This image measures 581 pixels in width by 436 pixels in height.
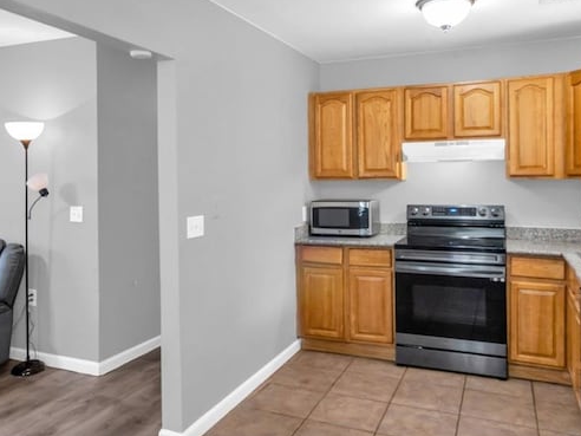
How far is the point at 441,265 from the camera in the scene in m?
3.76

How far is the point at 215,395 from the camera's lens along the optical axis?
303 cm

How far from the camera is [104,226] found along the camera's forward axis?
12.1ft

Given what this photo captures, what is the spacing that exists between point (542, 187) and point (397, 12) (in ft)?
6.20

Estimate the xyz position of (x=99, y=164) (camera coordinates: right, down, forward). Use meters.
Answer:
(-1.40, -0.39, 3.66)

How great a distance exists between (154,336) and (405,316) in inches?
81.9

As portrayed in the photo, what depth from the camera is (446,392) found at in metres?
3.44

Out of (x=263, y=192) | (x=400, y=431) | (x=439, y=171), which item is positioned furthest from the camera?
(x=439, y=171)

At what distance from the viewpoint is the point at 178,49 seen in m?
2.66

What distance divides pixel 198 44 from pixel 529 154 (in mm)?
2547

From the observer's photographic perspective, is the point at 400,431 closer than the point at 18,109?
Yes

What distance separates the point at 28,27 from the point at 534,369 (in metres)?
4.28

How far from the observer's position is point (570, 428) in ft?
9.68

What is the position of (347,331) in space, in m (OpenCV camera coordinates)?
(0.46, 0.91, 4.11)

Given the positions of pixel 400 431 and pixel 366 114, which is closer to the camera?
pixel 400 431

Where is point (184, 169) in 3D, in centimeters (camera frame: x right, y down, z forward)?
(-58, -26, 273)

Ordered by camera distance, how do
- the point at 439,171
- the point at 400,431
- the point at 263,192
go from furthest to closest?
the point at 439,171
the point at 263,192
the point at 400,431

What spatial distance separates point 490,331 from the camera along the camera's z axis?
3.67m

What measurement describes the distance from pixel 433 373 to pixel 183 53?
2811 millimetres

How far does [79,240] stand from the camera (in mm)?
3708

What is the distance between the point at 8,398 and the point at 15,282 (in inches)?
33.9

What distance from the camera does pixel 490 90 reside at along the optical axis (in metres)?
3.87

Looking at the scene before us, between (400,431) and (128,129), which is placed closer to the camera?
(400,431)
